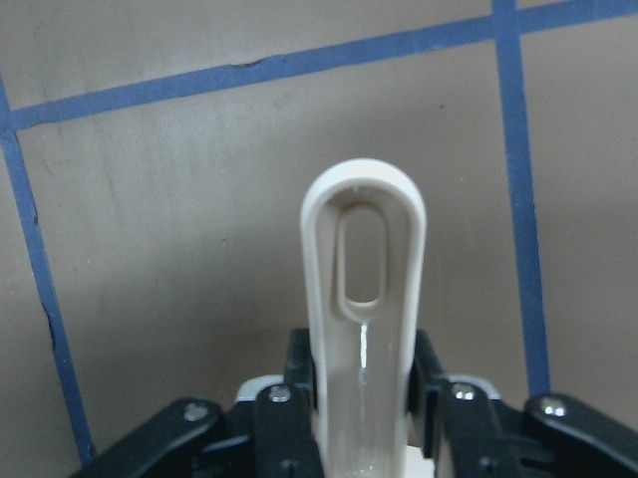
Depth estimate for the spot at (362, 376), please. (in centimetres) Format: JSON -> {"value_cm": 15.8}
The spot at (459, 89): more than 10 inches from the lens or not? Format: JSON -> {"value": false}
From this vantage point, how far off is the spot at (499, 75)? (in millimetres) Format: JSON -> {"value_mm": 196}
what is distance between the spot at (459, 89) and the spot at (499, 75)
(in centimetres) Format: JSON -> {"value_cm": 1.7}
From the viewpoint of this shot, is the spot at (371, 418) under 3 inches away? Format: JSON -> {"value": false}
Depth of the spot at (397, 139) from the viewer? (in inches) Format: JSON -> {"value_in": 8.1}
